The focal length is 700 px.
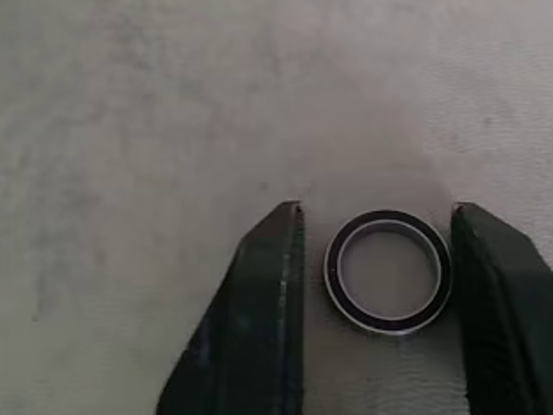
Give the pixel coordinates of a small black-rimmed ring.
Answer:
(388, 271)

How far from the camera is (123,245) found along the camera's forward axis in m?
0.111

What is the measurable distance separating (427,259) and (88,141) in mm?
59

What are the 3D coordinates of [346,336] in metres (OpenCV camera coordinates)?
(0.010, 0.019, 0.105)

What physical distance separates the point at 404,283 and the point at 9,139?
69 millimetres

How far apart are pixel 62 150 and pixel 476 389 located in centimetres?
7.5

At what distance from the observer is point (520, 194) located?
11.4cm

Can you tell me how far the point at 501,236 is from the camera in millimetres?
85

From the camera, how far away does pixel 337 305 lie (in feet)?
0.339

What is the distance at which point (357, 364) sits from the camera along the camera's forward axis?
103mm

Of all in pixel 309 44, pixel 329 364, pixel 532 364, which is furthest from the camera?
pixel 309 44

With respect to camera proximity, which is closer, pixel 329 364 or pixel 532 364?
pixel 532 364

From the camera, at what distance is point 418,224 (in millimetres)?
109

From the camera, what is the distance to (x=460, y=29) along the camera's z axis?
12.7 cm

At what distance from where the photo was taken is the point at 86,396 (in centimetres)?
10.0

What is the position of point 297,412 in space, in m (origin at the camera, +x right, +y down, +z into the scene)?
(0.002, 0.021, 0.074)

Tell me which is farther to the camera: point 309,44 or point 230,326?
point 309,44
